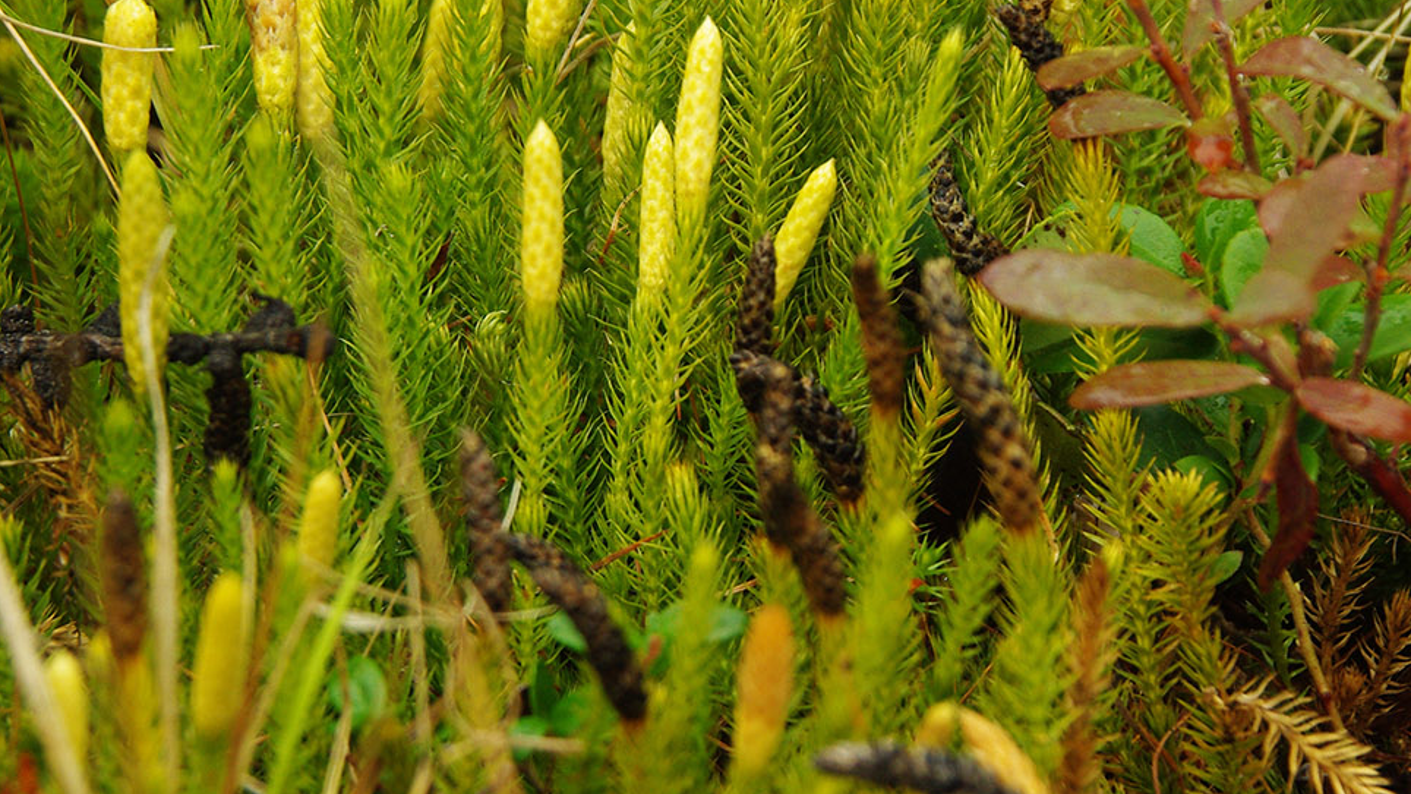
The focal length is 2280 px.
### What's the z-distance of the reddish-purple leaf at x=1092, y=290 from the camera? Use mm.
223

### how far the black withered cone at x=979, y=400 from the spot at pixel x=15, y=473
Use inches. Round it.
5

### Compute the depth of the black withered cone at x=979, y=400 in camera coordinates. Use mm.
215

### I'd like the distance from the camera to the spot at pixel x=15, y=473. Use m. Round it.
0.27

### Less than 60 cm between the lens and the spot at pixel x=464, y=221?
Yes.

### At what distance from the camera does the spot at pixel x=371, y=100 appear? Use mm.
269

